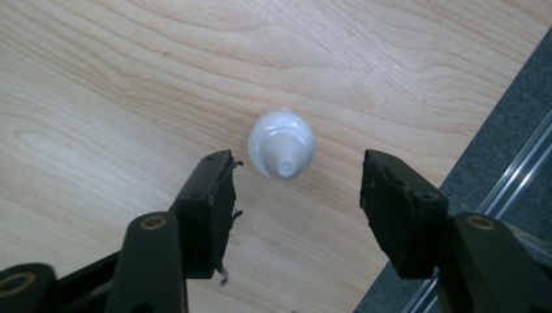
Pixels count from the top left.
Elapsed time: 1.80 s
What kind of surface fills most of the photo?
A light wood-grain surface
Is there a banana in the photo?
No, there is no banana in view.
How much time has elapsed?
1.80 s
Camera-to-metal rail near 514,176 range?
It's about 85.9cm away.
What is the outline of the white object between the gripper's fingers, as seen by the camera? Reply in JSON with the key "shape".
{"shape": "round"}
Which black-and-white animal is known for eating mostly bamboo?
The giant panda
